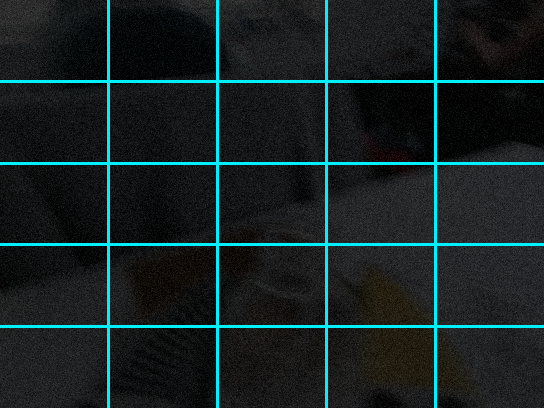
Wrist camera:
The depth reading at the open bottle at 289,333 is 0.112 meters.
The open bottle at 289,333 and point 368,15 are 2.739 meters apart.
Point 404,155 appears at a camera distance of 1.710 meters.
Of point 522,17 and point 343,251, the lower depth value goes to point 343,251.
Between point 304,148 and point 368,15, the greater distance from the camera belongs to point 368,15.
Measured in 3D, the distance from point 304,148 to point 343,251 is 0.220 meters.
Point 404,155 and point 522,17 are 0.708 meters apart.
